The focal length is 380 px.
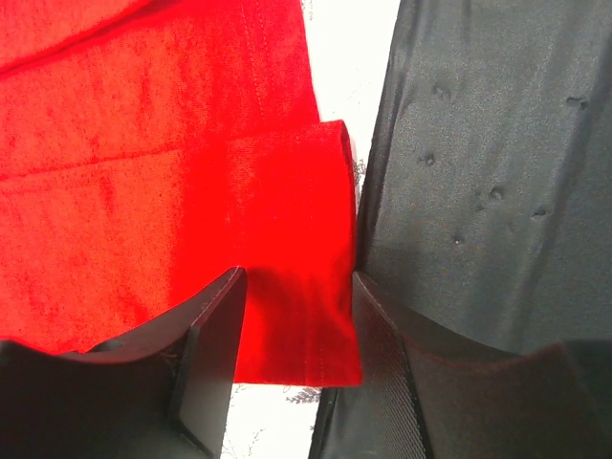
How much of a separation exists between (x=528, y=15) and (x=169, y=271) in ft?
0.545

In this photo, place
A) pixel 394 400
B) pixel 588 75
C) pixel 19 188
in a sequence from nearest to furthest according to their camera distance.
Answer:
pixel 394 400
pixel 588 75
pixel 19 188

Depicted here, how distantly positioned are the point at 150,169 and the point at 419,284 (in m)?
0.121

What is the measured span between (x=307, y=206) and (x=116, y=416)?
0.344 feet

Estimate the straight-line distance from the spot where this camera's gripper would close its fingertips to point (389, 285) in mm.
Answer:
38

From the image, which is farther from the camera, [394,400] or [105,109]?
[105,109]

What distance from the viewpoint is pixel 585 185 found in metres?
0.130

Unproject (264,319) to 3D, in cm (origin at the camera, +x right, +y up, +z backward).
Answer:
(-1.5, -3.7, -16.1)

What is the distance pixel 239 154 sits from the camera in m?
0.150

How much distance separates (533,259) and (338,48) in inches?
4.18

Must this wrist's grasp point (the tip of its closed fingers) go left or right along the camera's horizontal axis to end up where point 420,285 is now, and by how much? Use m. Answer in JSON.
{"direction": "right", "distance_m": 0.050}

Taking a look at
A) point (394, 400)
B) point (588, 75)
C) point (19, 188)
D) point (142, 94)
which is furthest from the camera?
point (19, 188)

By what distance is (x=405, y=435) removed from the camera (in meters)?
0.070

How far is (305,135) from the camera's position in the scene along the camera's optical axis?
0.143m

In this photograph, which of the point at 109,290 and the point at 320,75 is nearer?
the point at 320,75

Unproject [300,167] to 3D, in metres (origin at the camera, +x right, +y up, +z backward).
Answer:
(0.001, 0.025, -0.146)

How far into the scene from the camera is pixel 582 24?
120 mm

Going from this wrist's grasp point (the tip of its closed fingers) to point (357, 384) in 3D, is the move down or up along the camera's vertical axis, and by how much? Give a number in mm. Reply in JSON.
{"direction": "down", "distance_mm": 47}

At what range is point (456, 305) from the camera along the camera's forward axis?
0.484 ft

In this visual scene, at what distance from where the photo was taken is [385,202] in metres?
0.144

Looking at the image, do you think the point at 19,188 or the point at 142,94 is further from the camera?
the point at 19,188

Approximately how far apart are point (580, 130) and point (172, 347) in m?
0.144

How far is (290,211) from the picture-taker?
14.9 centimetres

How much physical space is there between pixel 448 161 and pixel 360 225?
0.040 meters

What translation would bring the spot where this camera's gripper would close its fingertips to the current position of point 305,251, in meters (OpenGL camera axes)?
(0.004, 0.010, -0.001)

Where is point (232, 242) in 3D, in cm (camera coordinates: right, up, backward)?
(-2.7, -0.4, -15.7)

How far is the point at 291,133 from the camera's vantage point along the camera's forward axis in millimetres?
144
